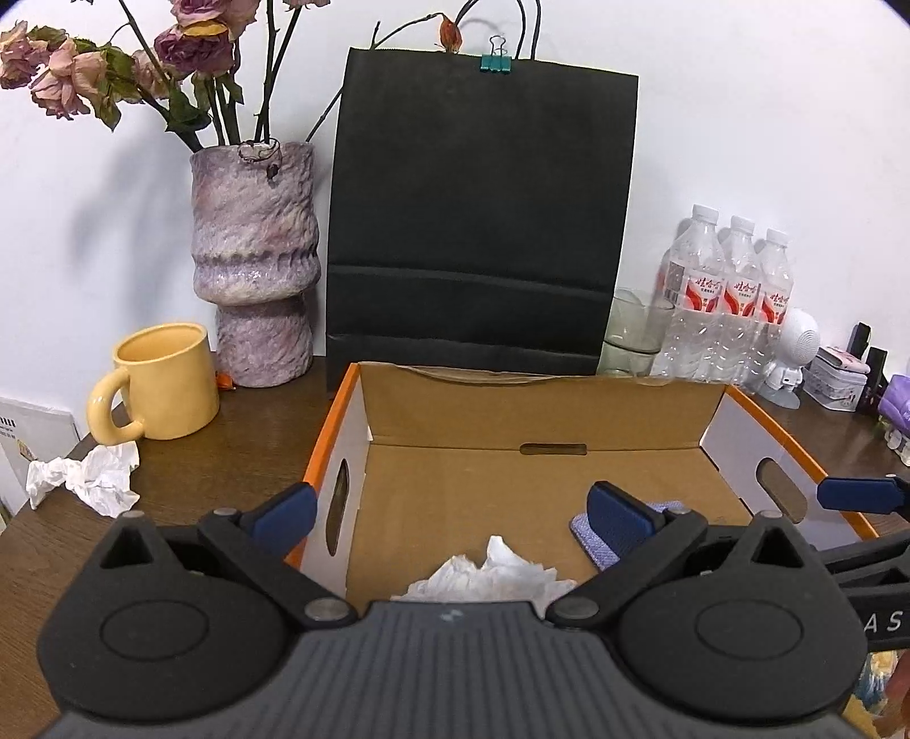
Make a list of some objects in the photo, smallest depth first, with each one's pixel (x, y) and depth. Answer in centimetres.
1. blue-gray cloth: [600, 553], 23.7 cm
2. teal binder clip: [497, 61], 28.3 cm
3. yellow mug: [164, 375], 28.7 cm
4. cardboard box: [412, 470], 31.1 cm
5. textured ceramic vase: [255, 240], 32.5 cm
6. black paper bag: [478, 218], 33.5 cm
7. clear plastic bottle: [694, 281], 41.1 cm
8. clear plastic bottle: [776, 290], 41.1 cm
9. clear drinking glass: [638, 322], 41.9 cm
10. small white fan: [798, 343], 42.7 cm
11. clear plastic bottle: [732, 337], 44.4 cm

